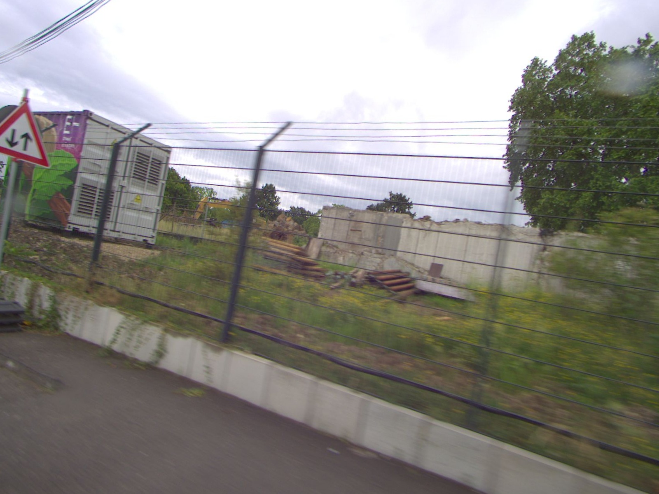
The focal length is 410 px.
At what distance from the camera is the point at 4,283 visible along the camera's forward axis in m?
5.97

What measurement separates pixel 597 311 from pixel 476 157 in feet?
14.4

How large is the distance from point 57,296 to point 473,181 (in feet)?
17.7

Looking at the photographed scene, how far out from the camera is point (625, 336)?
583 centimetres

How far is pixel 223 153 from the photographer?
179 inches

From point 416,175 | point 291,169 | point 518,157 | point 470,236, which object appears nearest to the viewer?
point 518,157

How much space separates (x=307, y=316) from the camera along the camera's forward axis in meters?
5.51

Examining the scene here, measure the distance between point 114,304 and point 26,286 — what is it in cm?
177

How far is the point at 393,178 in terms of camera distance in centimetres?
358

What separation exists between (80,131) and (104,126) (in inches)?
21.4

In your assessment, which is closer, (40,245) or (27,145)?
(27,145)

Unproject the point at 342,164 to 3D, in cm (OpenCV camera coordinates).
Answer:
(11, -74, 380)

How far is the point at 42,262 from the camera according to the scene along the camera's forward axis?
7160 millimetres

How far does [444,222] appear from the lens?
18.4m

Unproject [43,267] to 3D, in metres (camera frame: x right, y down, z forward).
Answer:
(-4.25, 0.29, 5.86)

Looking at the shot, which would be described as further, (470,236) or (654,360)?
(470,236)

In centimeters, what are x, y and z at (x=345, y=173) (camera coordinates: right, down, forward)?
(15, -65, 379)

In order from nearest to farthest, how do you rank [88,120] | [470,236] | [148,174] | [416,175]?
[416,175] < [88,120] < [148,174] < [470,236]

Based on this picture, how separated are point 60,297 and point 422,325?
484 centimetres

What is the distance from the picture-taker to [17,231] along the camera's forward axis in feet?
27.4

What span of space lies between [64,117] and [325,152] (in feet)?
27.0

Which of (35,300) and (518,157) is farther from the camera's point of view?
(35,300)

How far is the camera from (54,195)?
8937 mm
